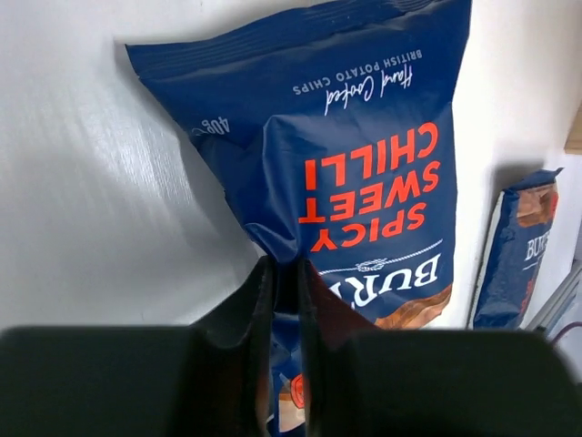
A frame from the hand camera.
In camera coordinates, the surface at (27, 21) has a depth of 3.5 inches.
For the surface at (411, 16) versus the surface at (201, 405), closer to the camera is the surface at (201, 405).
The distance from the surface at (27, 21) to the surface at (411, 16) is 4.7 inches.
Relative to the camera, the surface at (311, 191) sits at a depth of 4.7 inches.
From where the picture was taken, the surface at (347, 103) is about 4.4 inches away.
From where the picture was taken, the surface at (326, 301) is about 3.8 inches away.
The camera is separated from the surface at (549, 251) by 18.8 inches.
